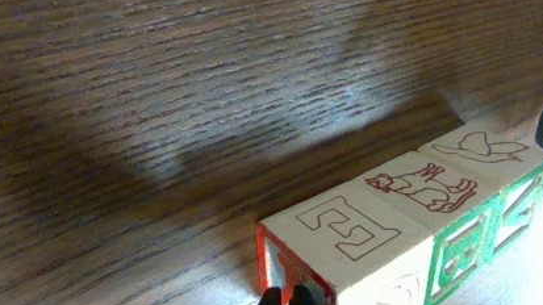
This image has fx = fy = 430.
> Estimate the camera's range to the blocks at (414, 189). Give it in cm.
approximately 11.4 cm
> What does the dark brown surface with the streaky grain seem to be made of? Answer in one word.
Wood
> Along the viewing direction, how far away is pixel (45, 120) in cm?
approximately 7.0 cm
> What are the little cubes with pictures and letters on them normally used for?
They are toys that children stack and use to learn letters.
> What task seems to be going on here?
The gripper seems to be handling or lining up toy blocks in a row.
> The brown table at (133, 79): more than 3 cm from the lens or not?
yes
